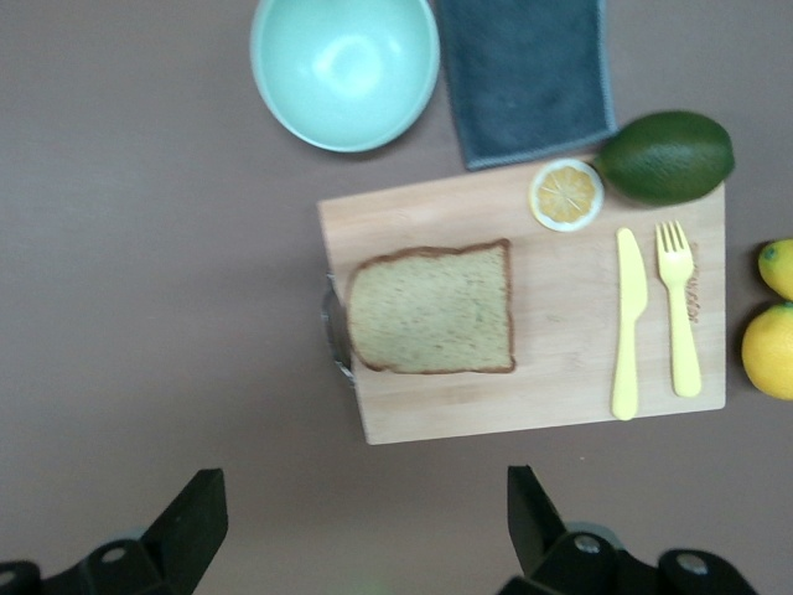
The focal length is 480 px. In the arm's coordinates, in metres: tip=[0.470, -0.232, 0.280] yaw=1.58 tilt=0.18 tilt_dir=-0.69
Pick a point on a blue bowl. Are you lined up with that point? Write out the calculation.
Blue bowl: at (345, 68)
Where the gripper would land: (417, 294)
Offset right in the image ≈ -0.059 m
Offset up in the image ≈ 0.184 m
Image right, in the arm's axes = (cos(yaw), sin(yaw)) = (cos(1.58), sin(1.58)) = (-0.009, 1.000)
Image up, in the arm's axes = (-sin(yaw), cos(yaw)) = (-1.000, -0.009)
Move = offset right × image right + offset up × image up = -0.059 × (-0.009, 1.000) + 0.184 × (-1.000, -0.009) = (-0.183, -0.061) m
New position = tip + move = (0.470, -0.232) + (-0.183, -0.061) = (0.287, -0.293) m
Distance to move = √((-0.183)² + (-0.061)²) = 0.193 m
Lined up (within 0.02 m)? 0.193 ≥ 0.02, so no
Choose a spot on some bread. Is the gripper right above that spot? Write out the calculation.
Bread: at (428, 309)
Where the gripper would land: (417, 294)
Offset right in the image ≈ 0.009 m
Offset up in the image ≈ -0.013 m
Image right, in the arm's axes = (cos(yaw), sin(yaw)) = (cos(1.58), sin(1.58)) = (-0.009, 1.000)
Image up, in the arm's axes = (-sin(yaw), cos(yaw)) = (-1.000, -0.009)
Move = offset right × image right + offset up × image up = 0.009 × (-0.009, 1.000) + (-0.013) × (-1.000, -0.009) = (0.013, 0.009) m
New position = tip + move = (0.470, -0.232) + (0.013, 0.009) = (0.483, -0.223) m
Distance to move = √(0.013² + 0.009²) = 0.016 m
Lined up (within 0.02 m)? 0.016 < 0.02, so yes
